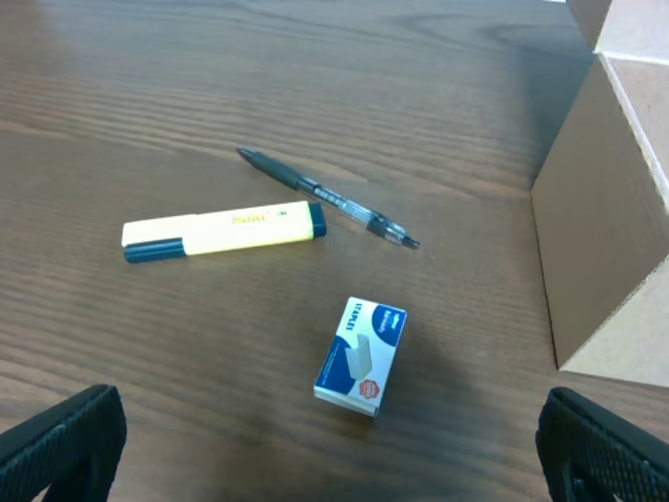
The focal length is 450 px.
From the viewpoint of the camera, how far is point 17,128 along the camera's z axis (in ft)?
1.097

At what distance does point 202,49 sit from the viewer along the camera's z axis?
1.365 feet

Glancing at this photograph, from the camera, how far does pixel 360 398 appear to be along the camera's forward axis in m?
0.201

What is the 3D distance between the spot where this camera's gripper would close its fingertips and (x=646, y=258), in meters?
0.141

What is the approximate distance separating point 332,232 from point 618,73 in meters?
0.177

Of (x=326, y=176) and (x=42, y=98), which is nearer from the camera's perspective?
(x=326, y=176)

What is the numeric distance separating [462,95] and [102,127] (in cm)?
28.9

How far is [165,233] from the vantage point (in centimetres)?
25.6

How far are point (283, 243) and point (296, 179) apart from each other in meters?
0.053

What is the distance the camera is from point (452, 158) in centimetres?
33.0

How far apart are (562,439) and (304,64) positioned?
38.3cm

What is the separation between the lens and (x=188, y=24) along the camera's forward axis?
44.7 centimetres

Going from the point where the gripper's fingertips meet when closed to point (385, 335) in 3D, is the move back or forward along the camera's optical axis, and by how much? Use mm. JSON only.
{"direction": "forward", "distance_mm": 124}

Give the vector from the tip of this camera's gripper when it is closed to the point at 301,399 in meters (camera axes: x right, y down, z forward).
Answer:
(-0.013, 0.037, 0.120)

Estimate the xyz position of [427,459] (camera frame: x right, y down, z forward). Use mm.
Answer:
(41, 92, 200)

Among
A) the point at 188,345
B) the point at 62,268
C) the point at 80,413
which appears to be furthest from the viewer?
the point at 62,268

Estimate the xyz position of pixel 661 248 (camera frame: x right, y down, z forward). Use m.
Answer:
(0.114, -0.001, 0.158)

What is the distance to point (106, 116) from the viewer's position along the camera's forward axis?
1.143 ft

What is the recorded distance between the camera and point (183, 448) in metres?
0.199

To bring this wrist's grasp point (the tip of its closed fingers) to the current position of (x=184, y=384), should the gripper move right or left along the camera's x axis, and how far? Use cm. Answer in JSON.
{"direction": "left", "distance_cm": 7.0}

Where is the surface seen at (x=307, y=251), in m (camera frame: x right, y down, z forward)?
(-0.016, 0.000, 0.271)

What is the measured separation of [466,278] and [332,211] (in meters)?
0.092

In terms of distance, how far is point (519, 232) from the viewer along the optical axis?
288 millimetres

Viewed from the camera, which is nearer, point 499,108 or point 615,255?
point 615,255

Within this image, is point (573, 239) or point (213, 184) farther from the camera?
point (213, 184)

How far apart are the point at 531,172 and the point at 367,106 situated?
13.6cm

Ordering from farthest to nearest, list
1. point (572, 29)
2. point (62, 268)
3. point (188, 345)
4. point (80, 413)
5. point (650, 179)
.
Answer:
point (572, 29)
point (62, 268)
point (188, 345)
point (650, 179)
point (80, 413)
